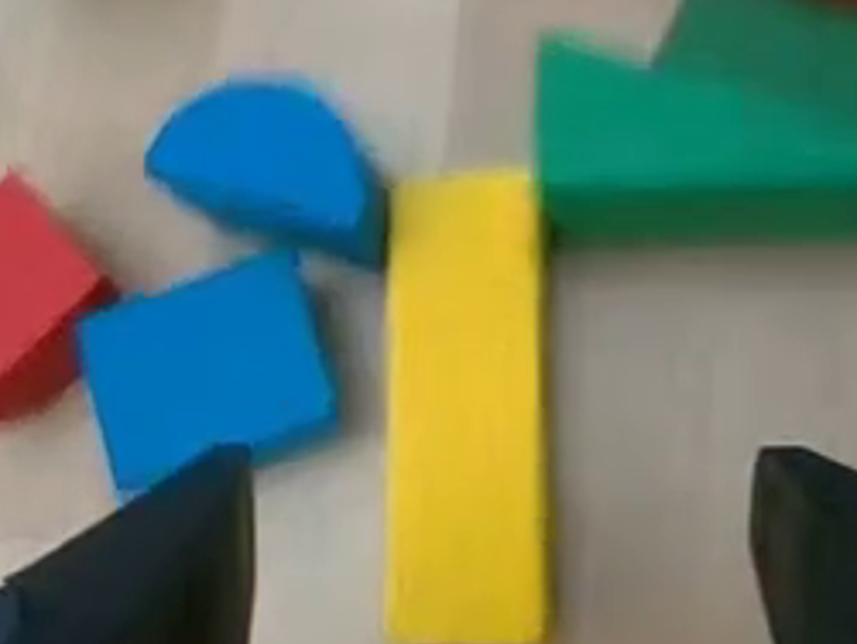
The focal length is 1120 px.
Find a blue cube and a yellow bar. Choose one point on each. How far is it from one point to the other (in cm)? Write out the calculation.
Blue cube: at (207, 368), depth ~ 17.4 cm
Yellow bar: at (464, 402), depth ~ 17.0 cm
Gap across the image ~ 4.0 cm
Depth gap = 17.4 - 17.0 = 0.4 cm
Straight-line distance = sqrt(gap across the image**2 + depth gap**2) = sqrt(4.0**2 + 0.4**2) = 4.0 cm
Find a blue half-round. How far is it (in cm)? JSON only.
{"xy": [265, 159], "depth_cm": 17.2}
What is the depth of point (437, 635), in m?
0.164
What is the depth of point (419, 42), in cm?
20.3
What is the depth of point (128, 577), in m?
0.076
